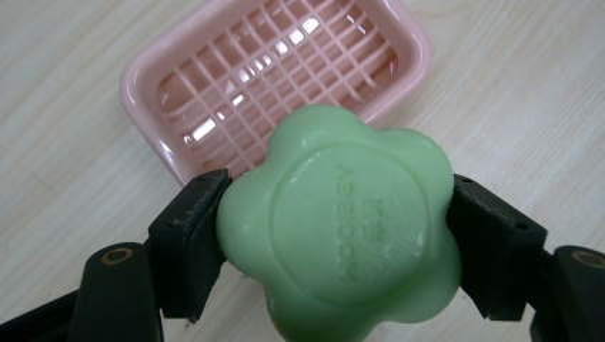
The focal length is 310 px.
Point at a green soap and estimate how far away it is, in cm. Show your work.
Position in the image: (333, 231)
Opposite edges: (217, 223), (444, 223)
Apparent size = 444 - 217 = 227 px
True size ≈ 5.8 cm
Depth = focal length · true size / apparent size = 310 · 5.8 / 227 = 7.9 cm
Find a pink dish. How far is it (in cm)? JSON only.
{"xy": [257, 59], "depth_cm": 15.7}
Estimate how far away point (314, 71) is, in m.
0.158
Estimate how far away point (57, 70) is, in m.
0.161
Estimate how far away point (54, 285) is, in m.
0.153
